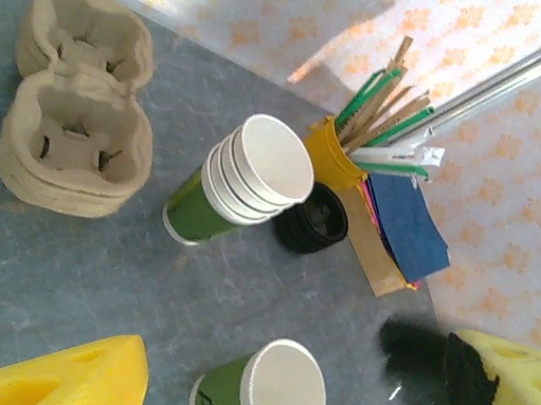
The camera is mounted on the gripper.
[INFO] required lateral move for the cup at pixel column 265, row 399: left
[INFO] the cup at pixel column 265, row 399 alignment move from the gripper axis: 0.026 metres left and 0.252 metres down
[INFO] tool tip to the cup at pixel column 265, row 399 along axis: 0.188 metres
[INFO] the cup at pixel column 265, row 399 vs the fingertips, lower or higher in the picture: lower
